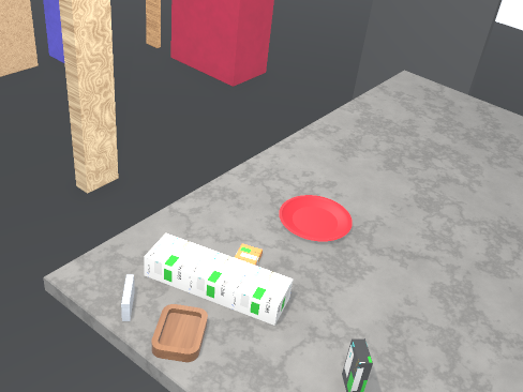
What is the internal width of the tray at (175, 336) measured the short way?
0.05m

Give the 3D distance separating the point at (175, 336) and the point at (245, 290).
0.12m

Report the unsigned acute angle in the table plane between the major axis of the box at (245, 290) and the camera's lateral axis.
23 deg

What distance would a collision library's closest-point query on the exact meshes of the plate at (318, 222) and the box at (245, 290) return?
0.13m

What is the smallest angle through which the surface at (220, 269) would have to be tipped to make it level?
0 deg

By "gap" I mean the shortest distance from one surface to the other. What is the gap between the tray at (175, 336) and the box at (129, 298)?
0.04m

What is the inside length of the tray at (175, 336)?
0.06m

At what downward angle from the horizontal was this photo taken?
36 deg

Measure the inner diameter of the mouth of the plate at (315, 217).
0.12m

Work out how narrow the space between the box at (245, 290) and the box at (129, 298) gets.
0.04m

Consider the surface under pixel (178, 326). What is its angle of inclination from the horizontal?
0 deg

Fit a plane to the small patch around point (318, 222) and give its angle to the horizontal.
0 deg

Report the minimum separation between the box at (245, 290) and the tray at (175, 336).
0.03m

